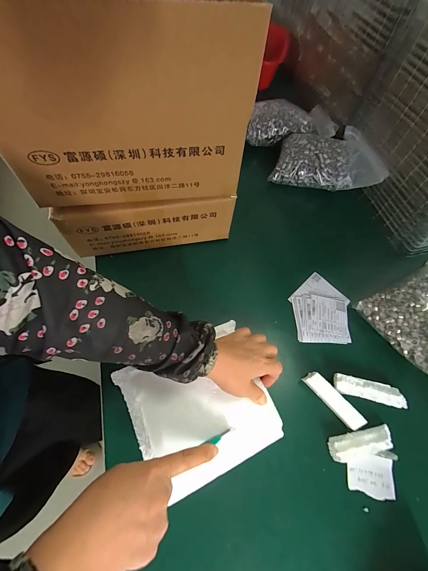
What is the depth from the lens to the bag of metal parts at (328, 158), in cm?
52.9
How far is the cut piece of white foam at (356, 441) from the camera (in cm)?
33.6
